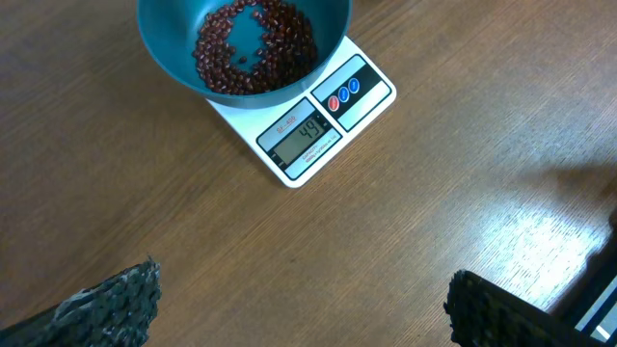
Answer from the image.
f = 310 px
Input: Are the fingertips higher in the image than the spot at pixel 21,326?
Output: Yes.
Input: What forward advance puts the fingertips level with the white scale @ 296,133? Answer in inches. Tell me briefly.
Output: 8.9 in in the pointing direction.
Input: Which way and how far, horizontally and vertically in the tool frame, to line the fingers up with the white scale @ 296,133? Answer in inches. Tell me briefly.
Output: The gripper should go 0.5 in left and 1.1 in down.
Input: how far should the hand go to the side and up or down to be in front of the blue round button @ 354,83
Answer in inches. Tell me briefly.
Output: Slide 1.8 in right and 0.6 in up.
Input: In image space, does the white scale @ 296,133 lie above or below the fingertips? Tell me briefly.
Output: The white scale @ 296,133 appears above the fingertips in the camera image.
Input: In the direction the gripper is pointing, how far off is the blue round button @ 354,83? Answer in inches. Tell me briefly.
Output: About 10.3 in, forward only.
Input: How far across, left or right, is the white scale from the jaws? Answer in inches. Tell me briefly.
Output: Close to 0.5 in left.
